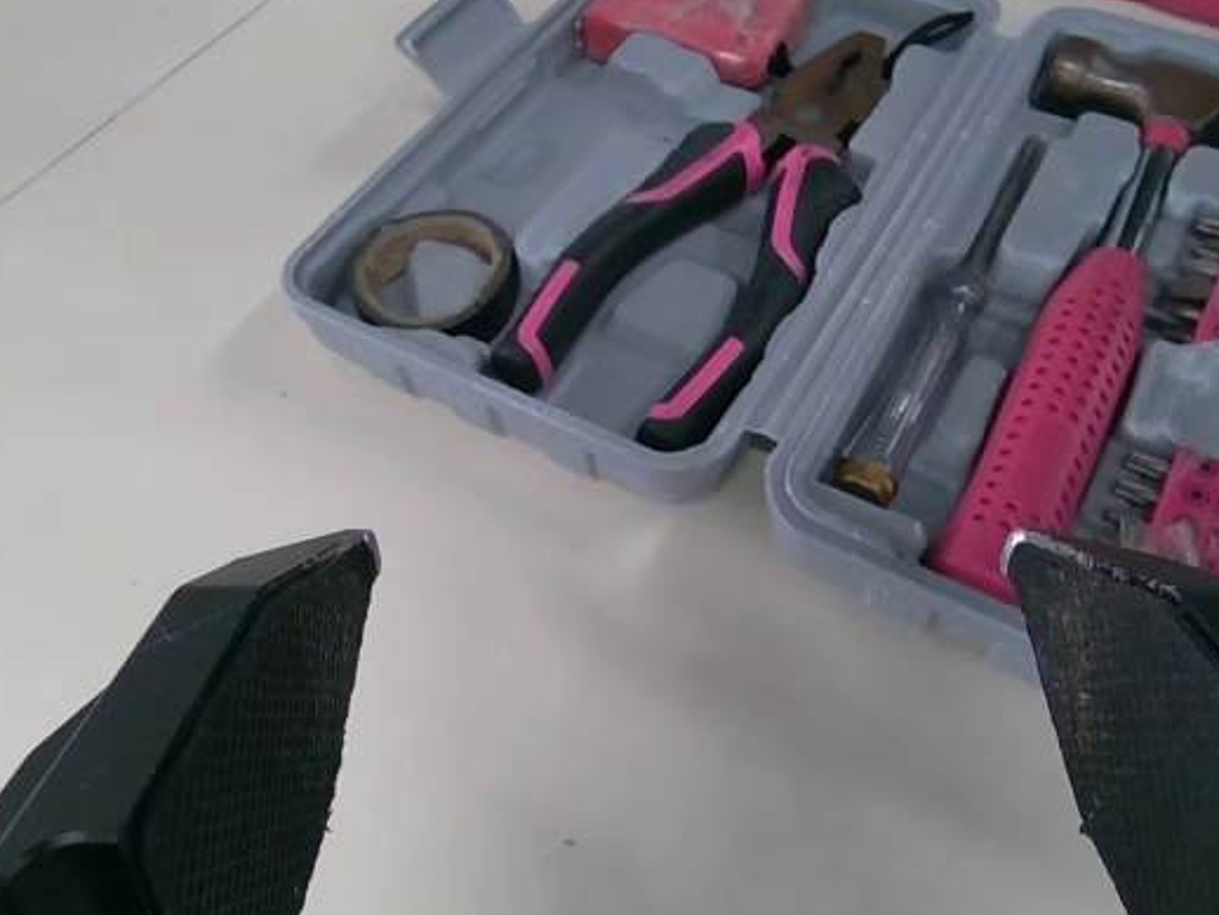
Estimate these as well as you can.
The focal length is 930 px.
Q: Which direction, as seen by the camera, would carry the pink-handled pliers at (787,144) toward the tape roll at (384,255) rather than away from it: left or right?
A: left
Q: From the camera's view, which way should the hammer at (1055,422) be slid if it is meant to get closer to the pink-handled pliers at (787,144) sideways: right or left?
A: left
